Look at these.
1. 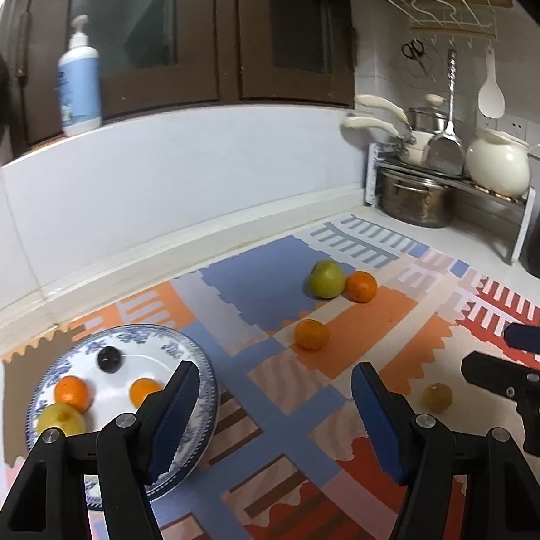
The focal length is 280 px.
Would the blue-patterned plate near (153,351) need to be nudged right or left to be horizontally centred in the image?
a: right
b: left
a

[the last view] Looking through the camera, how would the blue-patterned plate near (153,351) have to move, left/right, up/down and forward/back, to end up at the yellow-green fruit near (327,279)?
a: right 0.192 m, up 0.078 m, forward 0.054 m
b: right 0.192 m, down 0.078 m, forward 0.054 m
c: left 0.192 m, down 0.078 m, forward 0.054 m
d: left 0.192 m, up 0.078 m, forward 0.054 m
a

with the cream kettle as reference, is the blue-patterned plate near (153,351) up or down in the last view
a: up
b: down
b

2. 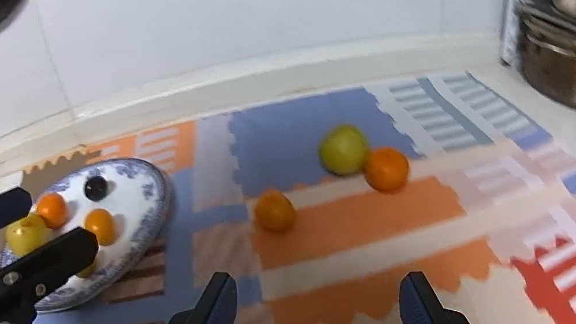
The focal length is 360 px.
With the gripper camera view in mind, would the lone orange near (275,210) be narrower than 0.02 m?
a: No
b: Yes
a

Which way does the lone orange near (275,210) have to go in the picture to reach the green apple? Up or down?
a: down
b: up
b

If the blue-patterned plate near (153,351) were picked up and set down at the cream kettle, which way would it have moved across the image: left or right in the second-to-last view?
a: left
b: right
b

